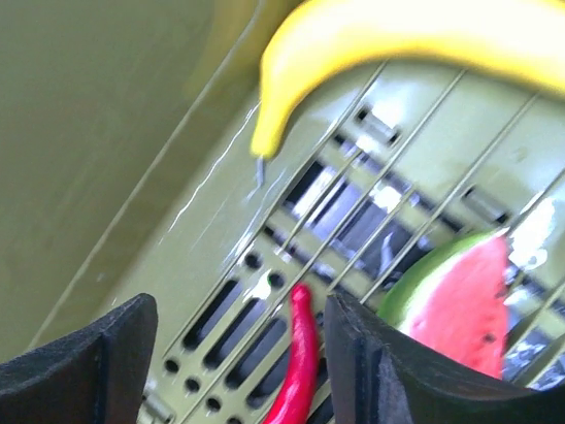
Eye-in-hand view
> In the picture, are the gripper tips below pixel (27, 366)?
no
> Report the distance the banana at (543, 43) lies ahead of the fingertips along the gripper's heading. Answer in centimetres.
8.3
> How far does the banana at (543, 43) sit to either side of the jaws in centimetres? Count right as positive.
+11.5
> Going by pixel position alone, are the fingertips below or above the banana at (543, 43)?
below
